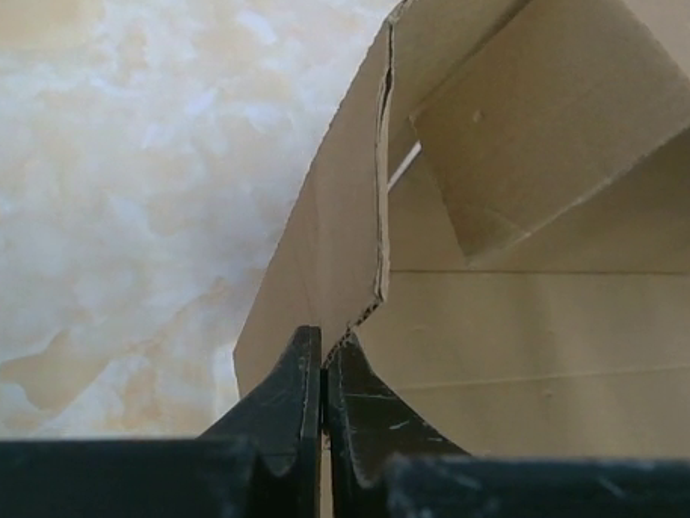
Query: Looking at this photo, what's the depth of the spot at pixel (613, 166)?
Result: From the viewpoint of this photo, the spot at pixel (613, 166) is 13.7 cm away.
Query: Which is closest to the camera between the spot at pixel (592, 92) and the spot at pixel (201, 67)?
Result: Weighing the spot at pixel (592, 92) against the spot at pixel (201, 67) for camera distance, the nearer is the spot at pixel (592, 92).
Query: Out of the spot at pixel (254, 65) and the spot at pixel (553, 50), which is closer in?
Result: Weighing the spot at pixel (254, 65) against the spot at pixel (553, 50) for camera distance, the nearer is the spot at pixel (553, 50).
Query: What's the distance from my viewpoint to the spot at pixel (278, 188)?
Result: In camera coordinates, the spot at pixel (278, 188) has a depth of 30.2 cm.
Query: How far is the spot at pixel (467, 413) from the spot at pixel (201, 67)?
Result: The spot at pixel (467, 413) and the spot at pixel (201, 67) are 22.3 cm apart.
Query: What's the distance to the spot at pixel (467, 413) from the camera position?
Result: From the viewpoint of this photo, the spot at pixel (467, 413) is 28.7 cm away.
